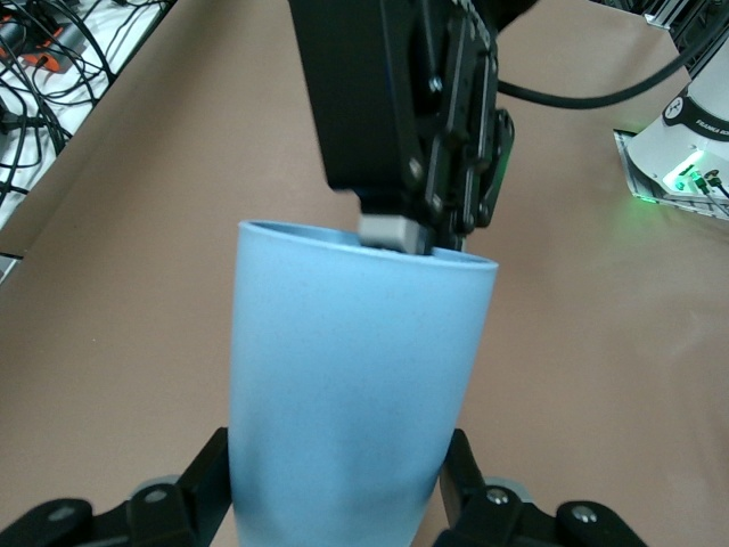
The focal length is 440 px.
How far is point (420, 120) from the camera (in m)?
0.150
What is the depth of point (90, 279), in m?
0.531
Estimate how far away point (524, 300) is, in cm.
63.4
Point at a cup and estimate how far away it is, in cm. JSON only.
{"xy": [355, 336], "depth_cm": 10.1}
